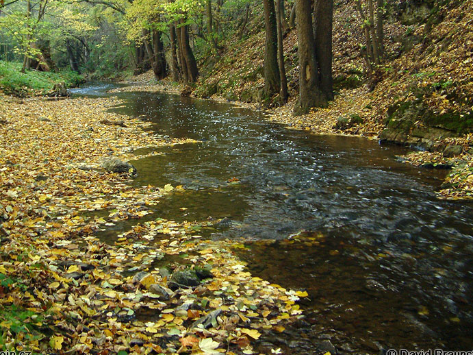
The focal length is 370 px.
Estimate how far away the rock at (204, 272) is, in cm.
402.3
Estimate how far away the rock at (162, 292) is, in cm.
367.6
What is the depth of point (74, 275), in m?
3.791
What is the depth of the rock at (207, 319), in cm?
321.3
